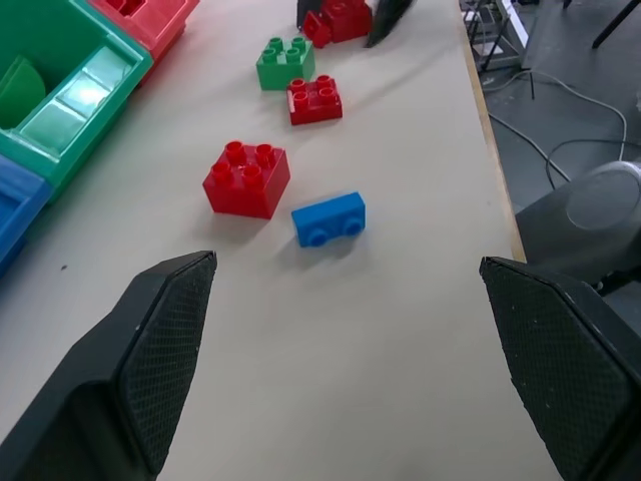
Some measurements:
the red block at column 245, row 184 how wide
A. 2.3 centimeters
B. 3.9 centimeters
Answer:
B.
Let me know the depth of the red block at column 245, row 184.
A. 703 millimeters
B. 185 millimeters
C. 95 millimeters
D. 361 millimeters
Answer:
B.
